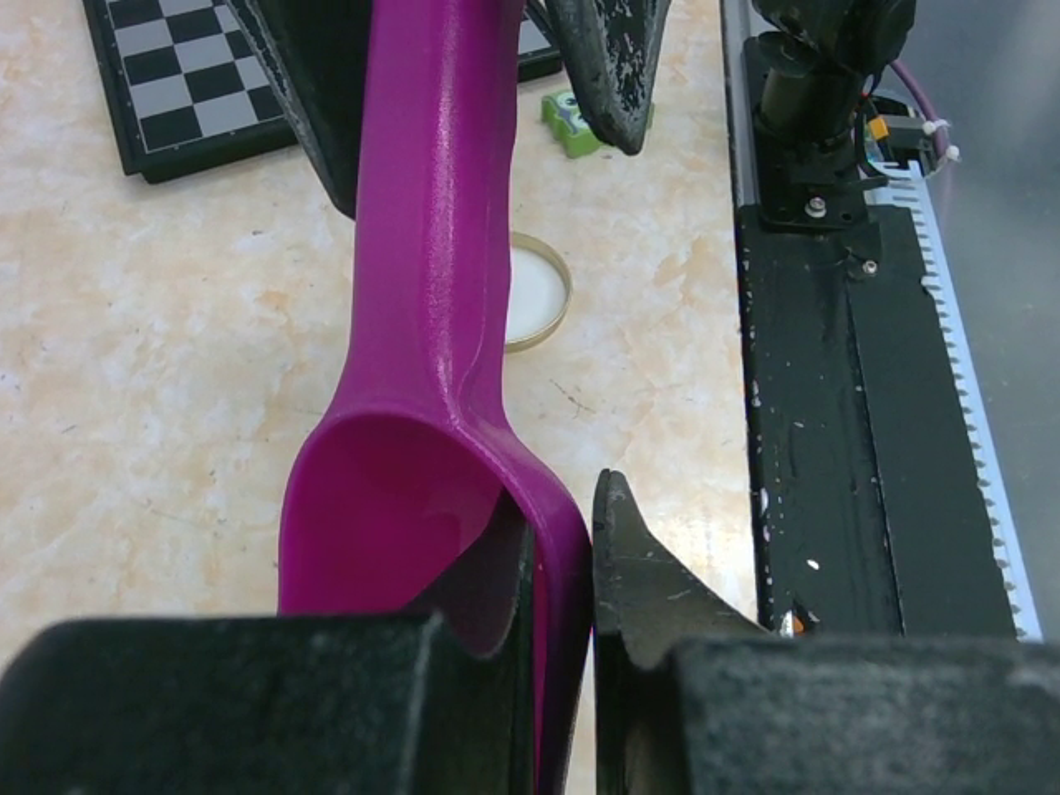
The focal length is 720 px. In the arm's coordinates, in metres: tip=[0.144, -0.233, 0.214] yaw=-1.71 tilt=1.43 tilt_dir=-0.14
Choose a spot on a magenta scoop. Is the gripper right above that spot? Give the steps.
Magenta scoop: at (411, 462)
Going straight down, the gripper lands at: (576, 680)
Gap right in the image ≈ -0.029 m
Gap up in the image ≈ -0.004 m
Image right, in the arm's axes = (cos(yaw), sin(yaw)) = (cos(-1.71), sin(-1.71)) = (-0.139, -0.990)
Image up, in the arm's axes = (-sin(yaw), cos(yaw)) = (0.990, -0.139)
Move = gap right * image right + gap up * image up = -0.029 * (-0.139, -0.990) + (-0.004) * (0.990, -0.139) = (0.000, 0.029) m
Target = tip + move = (0.144, -0.233) + (0.000, 0.029) = (0.144, -0.204) m
Distance to move = sqrt(0.000^2 + 0.029^2) = 0.029 m
Lined up (within 0.02 m)? 0.029 >= 0.02, so no
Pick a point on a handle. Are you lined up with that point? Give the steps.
Handle: at (439, 81)
Going straight down, the gripper lands at: (576, 680)
Gap right in the image ≈ -0.020 m
Gap up in the image ≈ 0.044 m
Image right, in the arm's axes = (cos(yaw), sin(yaw)) = (cos(-1.71), sin(-1.71)) = (-0.139, -0.990)
Image up, in the arm's axes = (-sin(yaw), cos(yaw)) = (0.990, -0.139)
Move = gap right * image right + gap up * image up = -0.020 * (-0.139, -0.990) + 0.044 * (0.990, -0.139) = (0.046, 0.014) m
Target = tip + move = (0.144, -0.233) + (0.046, 0.014) = (0.190, -0.219) m
Distance to move = sqrt(0.046^2 + 0.014^2) = 0.048 m
Lined up (within 0.02 m)? 0.048 >= 0.02, so no
